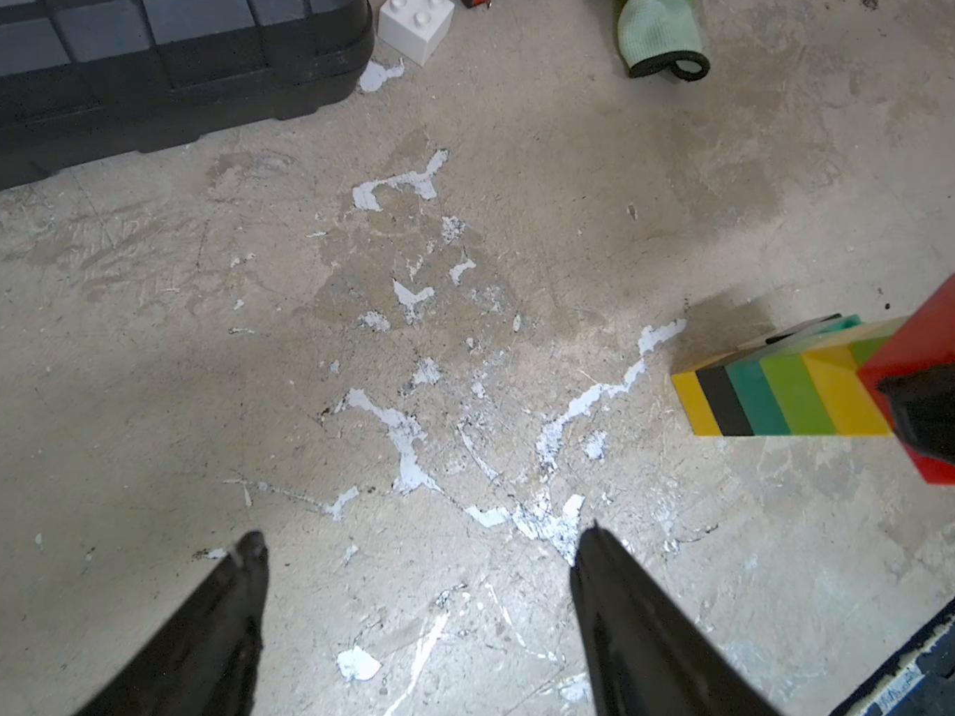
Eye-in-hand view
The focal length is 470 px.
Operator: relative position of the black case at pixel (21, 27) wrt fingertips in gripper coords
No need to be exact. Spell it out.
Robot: Left: one hundred forty millimetres, then up: ninety-one millimetres, then forward: one hundred eighteen millimetres.
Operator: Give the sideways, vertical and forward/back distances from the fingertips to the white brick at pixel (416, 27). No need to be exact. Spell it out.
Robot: Left: nine millimetres, then up: ninety-three millimetres, then forward: two hundred thirty-four millimetres.
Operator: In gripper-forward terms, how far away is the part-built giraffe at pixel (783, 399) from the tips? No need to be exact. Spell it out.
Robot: Ninety-two millimetres.
